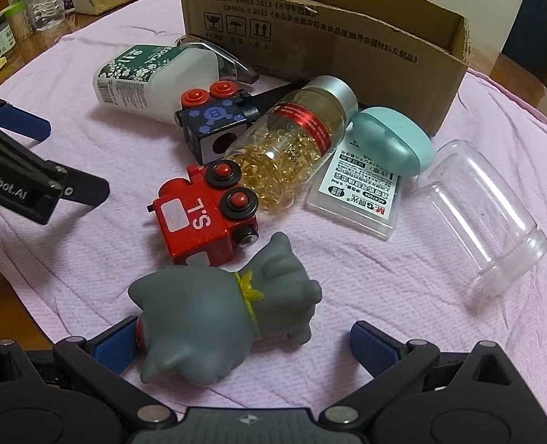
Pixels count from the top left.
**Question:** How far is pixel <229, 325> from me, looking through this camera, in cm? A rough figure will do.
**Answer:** 10 centimeters

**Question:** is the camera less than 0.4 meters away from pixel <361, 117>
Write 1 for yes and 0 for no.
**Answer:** 1

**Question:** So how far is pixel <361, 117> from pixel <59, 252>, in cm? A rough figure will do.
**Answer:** 21 centimeters

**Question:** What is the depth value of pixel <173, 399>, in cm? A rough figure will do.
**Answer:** 12 centimeters

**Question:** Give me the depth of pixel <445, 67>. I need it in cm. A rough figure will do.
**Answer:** 18 centimeters

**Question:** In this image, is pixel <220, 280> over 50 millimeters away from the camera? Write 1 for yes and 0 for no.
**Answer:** 1

